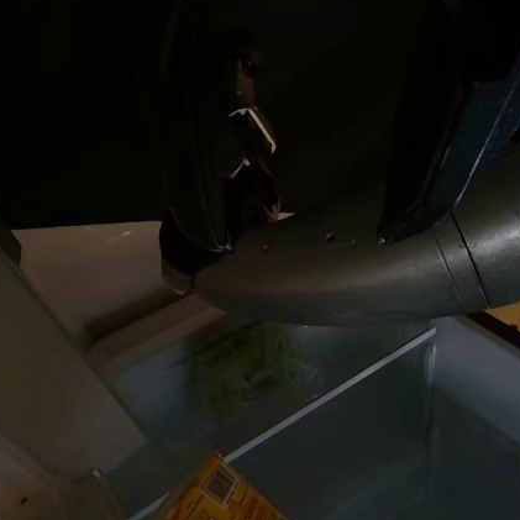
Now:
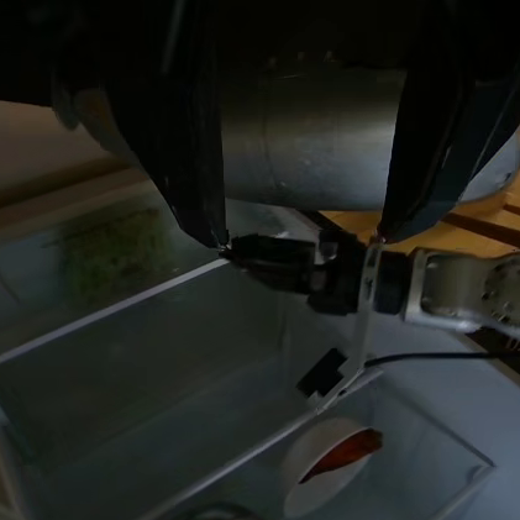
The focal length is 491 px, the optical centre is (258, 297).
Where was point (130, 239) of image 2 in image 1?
[258, 348]
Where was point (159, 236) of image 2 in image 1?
[289, 342]
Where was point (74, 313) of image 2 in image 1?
[214, 443]
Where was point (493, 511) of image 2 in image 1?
out of view
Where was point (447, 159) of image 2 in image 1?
on the gripper
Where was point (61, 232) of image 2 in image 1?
[187, 349]
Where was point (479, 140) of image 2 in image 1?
on the gripper
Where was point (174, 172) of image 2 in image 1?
on the gripper
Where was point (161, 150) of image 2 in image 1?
on the gripper
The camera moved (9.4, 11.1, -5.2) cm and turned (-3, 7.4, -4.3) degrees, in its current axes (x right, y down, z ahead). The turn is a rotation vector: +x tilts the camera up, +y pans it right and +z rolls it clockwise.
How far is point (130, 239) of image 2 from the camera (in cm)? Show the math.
In image 1: (258, 348)
Lens distortion: small
Without the rotation = (258, 348) rotated by (3, -7.4, 4.3) degrees = (192, 320)
Parallax in y = 320 - 239 = 81 px
Pixels from centre = 320 - 297 = 23 px
Depth = (focal length * move down - pixels from centre * move ahead) / parallax = (491 * 11.1 - 23 * (-5.2)) / 81 = (5450.1 - (-119.6)) / 81 = 5569.7 / 81 = 68.8 cm
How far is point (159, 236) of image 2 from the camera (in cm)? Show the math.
In image 1: (289, 342)
Lens distortion: small
Without the rotation = (289, 342) rotated by (3, -7.4, 4.3) degrees = (223, 316)
Parallax in y = 316 - 236 = 80 px
Pixels from centre = 316 - 297 = 19 px
Depth = (focal length * move down - pixels from centre * move ahead) / parallax = (491 * 11.1 - 19 * (-5.2)) / 80 = (5450.1 - (-98.8)) / 80 = 5548.9 / 80 = 69.4 cm
